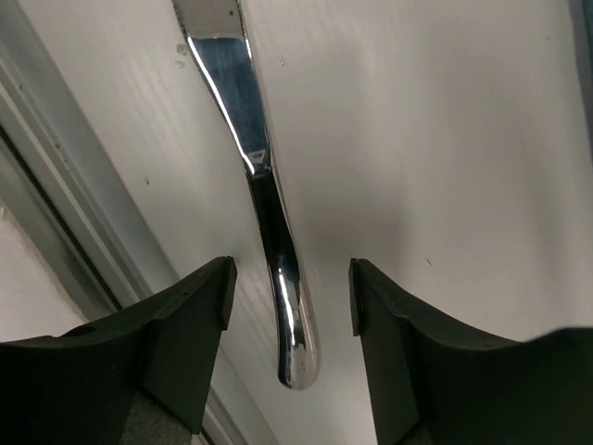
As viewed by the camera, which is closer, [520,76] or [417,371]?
[417,371]

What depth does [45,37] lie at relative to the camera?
0.126 metres

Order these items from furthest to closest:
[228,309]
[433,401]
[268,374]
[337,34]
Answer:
[268,374] > [228,309] > [337,34] > [433,401]

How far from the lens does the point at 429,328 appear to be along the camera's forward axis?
78 mm

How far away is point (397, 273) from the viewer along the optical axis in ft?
0.509

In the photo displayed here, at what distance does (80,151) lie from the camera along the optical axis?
14.0cm

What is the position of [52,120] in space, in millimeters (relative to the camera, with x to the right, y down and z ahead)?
(-95, -38, 136)

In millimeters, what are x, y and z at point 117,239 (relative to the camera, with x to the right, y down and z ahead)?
(-79, 8, 153)

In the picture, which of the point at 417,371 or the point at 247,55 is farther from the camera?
the point at 247,55

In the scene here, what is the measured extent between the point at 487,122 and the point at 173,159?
0.390 feet

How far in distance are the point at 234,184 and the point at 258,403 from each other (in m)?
0.114

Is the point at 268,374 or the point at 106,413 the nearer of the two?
the point at 106,413

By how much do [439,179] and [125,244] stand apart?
132 millimetres

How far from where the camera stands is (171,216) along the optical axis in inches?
5.84

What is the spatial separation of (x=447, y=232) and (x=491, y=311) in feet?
0.149

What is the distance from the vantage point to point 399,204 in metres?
0.144

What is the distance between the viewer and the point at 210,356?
0.123 meters

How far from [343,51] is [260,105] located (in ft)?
0.113

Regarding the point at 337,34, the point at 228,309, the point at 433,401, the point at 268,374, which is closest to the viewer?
the point at 433,401

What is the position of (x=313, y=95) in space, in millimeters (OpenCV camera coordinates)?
(3, -45, 131)

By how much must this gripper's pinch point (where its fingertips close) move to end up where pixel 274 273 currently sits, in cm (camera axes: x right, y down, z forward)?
(-0.7, 0.3, 0.5)

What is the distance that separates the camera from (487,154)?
137mm

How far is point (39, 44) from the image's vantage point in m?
0.127

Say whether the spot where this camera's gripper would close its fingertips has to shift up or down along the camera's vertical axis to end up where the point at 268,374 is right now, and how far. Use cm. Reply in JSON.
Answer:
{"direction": "down", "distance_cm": 5.6}

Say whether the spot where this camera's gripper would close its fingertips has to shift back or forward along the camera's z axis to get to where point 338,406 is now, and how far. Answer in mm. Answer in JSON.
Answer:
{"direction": "forward", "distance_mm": 33}

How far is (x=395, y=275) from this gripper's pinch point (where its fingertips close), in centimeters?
4.5

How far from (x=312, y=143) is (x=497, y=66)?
70mm
